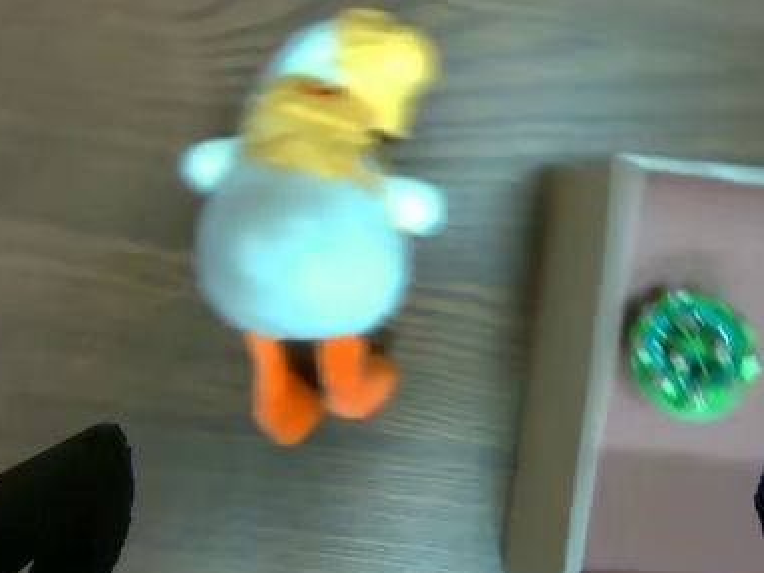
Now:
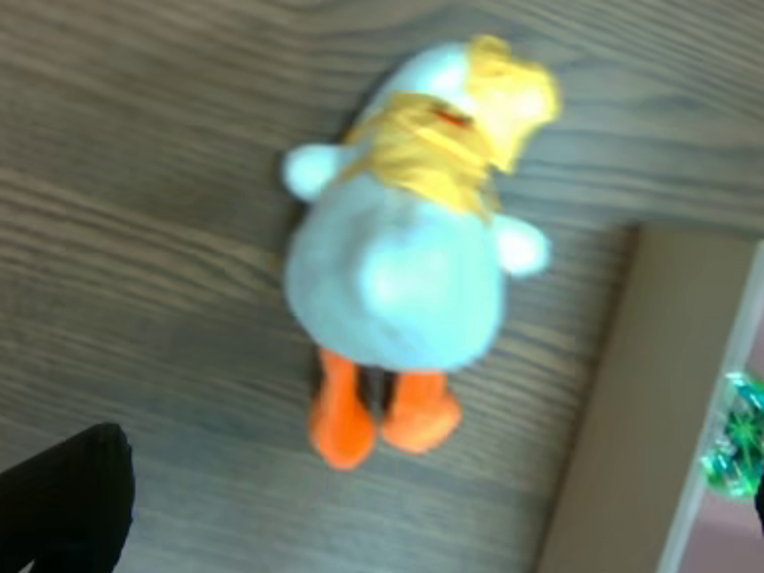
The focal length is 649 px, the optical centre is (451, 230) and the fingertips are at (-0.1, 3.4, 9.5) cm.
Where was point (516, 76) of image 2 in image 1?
[383, 41]
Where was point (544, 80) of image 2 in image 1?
[412, 41]
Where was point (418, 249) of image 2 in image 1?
[300, 221]
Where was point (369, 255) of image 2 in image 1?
[256, 235]
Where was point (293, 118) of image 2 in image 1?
[199, 119]
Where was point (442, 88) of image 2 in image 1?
[311, 64]
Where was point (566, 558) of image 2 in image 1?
[525, 502]
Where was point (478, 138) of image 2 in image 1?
[353, 106]
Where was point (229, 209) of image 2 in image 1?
[152, 216]
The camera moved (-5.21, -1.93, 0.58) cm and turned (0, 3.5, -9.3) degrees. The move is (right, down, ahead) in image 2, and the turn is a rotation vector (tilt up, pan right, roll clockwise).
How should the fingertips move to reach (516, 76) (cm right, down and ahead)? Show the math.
Match in image 1: (383, 41)
Lens distortion: small
With the camera's turn undone = (383, 41) rotated by (0, -3.5, 9.3) degrees = (375, 28)
Shift in x = 375 - 516 = -141 px
Pixels from centre = 375 - 451 = -76 px
Depth = (focal length · move right - pixels from centre · move ahead) / shift = (649 · (-5.21) - (-76) · 0.58) / (-141) = (-3381.29 - (-44.08)) / (-141) = -3337.21 / (-141) = 23.7 cm
Right of the camera = (x - centre x) · depth / focal length = (516 - 451) · 23.7 / 649 = 2.4 cm
Down from the camera = (y - centre y) · depth / focal length = (76 - 230) · 23.7 / 649 = -5.6 cm
Offset = (right, down, depth) - fingertips = (2.4, -5.6, 23.7) - (-0.1, 3.4, 9.5) = (2.5, -9.0, 14.2) cm
Would the fingertips close on that exact spot? no
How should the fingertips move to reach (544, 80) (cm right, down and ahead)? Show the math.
Match in image 1: (412, 41)
Lens distortion: small
With the camera's turn undone = (412, 41) rotated by (0, -3.5, 9.3) degrees = (403, 33)
Shift in x = 403 - 544 = -141 px
Pixels from centre = 403 - 451 = -48 px
Depth = (focal length · move right - pixels from centre · move ahead) / shift = (649 · (-5.21) - (-48) · 0.58) / (-141) = (-3381.29 - (-27.84)) / (-141) = -3353.45 / (-141) = 23.8 cm
Right of the camera = (x - centre x) · depth / focal length = (544 - 451) · 23.8 / 649 = 3.4 cm
Down from the camera = (y - centre y) · depth / focal length = (80 - 230) · 23.8 / 649 = -5.5 cm
Offset = (right, down, depth) - fingertips = (3.4, -5.5, 23.8) - (-0.1, 3.4, 9.5) = (3.5, -8.9, 14.3) cm
Would the fingertips close on that exact spot? no
